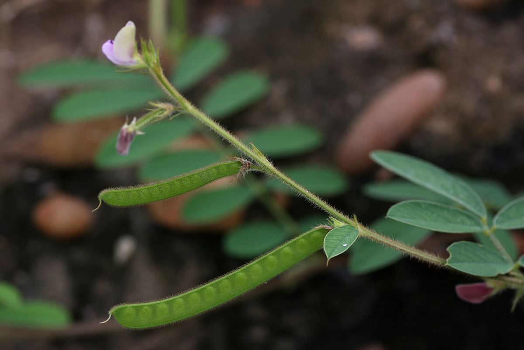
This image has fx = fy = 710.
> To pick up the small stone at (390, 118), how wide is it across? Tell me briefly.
About 0.5 inches, judging by the image.
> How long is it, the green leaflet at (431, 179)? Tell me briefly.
Best guess, 0.9 inches.
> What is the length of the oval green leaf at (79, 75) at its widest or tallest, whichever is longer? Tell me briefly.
Roughly 1.3 inches at its longest.
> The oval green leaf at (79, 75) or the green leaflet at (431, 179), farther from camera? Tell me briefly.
The oval green leaf, I'd say.
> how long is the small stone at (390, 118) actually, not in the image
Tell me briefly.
Somewhere around 1.3 inches.
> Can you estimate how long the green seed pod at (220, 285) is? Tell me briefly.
Approximately 1.3 inches.
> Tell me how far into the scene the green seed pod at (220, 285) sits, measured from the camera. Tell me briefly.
Looks like 4.3 inches.
